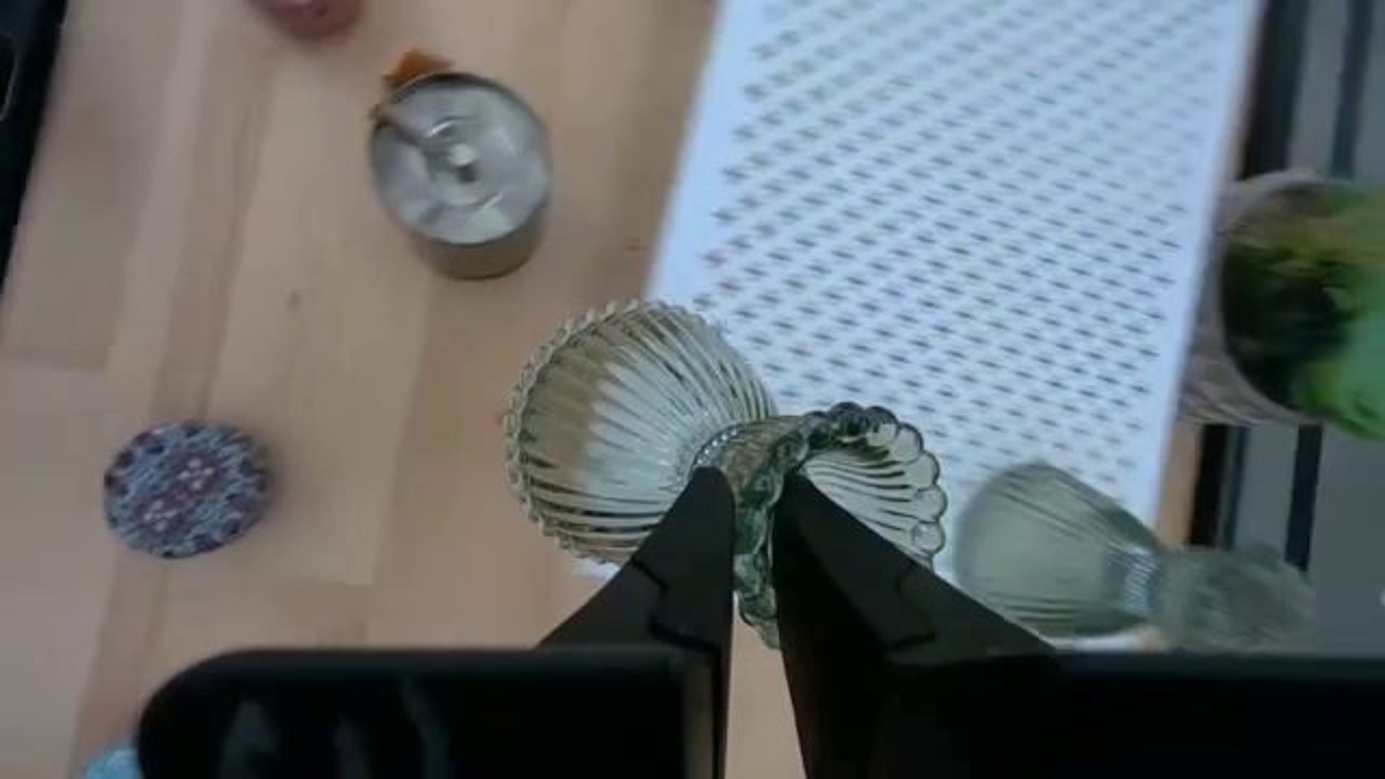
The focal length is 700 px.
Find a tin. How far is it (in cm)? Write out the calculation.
Pixel: (459, 148)
Endpoints: (373, 175), (550, 175)
Size in pixels = 550 - 373 = 177 px
True size ≈ 7.3 cm
Depth = focal length * true size / size in pixels = 700 * 7.3 / 177 = 28.9 cm
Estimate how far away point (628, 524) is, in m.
0.16
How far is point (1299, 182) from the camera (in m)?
0.36
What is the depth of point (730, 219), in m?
0.26
